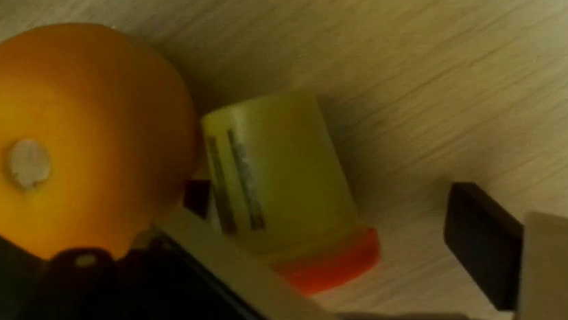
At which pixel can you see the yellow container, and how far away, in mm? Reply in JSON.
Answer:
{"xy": [287, 177], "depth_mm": 139}

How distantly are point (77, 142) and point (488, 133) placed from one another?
0.423ft

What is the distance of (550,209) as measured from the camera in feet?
0.580

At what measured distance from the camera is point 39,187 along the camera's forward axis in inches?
5.15

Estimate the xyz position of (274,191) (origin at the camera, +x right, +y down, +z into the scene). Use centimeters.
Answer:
(-0.3, 0.8, 13.9)

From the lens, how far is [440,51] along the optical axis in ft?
0.551

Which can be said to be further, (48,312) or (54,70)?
(54,70)

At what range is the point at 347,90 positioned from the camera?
0.174 meters

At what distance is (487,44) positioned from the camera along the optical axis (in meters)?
0.166

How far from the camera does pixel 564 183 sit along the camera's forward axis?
0.174 m

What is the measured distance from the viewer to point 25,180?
132 millimetres

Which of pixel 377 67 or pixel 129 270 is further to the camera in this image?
pixel 377 67

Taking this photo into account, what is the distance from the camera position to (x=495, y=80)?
16.8cm

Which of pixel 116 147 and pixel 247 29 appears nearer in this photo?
pixel 116 147

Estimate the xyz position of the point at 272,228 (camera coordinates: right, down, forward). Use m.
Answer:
(-0.003, 0.019, 0.139)

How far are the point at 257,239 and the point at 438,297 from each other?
0.084 meters

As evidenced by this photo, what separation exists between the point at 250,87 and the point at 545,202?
0.106 m

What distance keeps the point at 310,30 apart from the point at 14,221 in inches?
4.32
